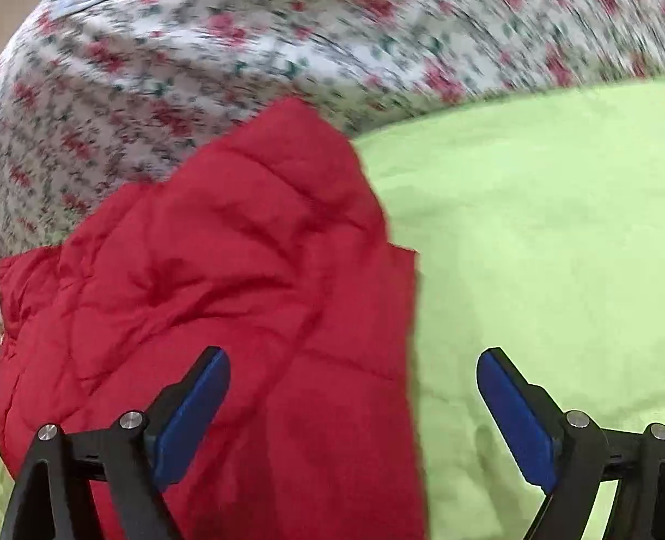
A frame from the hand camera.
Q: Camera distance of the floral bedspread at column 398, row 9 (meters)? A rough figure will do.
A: 0.25 m.
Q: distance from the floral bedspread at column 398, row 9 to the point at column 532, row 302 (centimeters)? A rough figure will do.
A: 29 cm.
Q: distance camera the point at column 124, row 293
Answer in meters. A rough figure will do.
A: 0.18 m.
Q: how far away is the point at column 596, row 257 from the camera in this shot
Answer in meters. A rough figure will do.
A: 0.17 m.
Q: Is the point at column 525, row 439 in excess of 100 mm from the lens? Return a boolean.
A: False
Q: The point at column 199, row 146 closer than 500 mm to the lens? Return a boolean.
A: True
